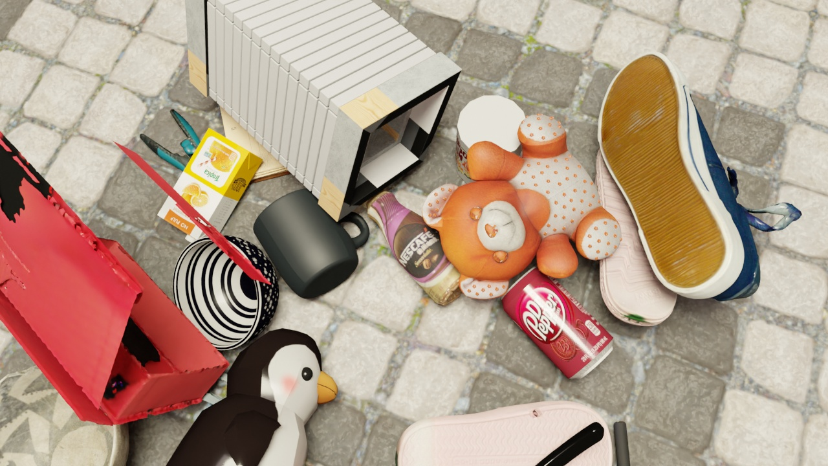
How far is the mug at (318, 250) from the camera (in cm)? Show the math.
Edge pixels: (285, 194), (344, 282)
True size across the line of sight: about 11.7 cm
Apparent size = sqrt((344 - 285)^2 + (282 - 194)^2) = 106 px
Focal length: about 590 px
Distance from the camera = focal length * true size / apparent size = 590 * 11.7 / 106 = 65.1 cm
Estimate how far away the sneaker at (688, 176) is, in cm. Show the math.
Edge pixels: (603, 100), (758, 280)
True size across the line of sight: about 24.5 cm
Apparent size = sqrt((758 - 603)^2 + (280 - 100)^2) = 238 px
Distance from the camera = focal length * true size / apparent size = 590 * 24.5 / 238 = 60.7 cm
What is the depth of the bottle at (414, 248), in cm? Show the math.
Edge pixels: (373, 197), (460, 295)
True size across the line of sight: about 14.6 cm
Apparent size = sqrt((460 - 373)^2 + (295 - 197)^2) = 131 px
Distance from the camera = focal length * true size / apparent size = 590 * 14.6 / 131 = 65.8 cm
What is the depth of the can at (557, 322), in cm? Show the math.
Edge pixels: (514, 278), (597, 366)
True size across the line of sight: about 12.8 cm
Apparent size = sqrt((597 - 514)^2 + (366 - 278)^2) = 121 px
Distance from the camera = focal length * true size / apparent size = 590 * 12.8 / 121 = 62.4 cm
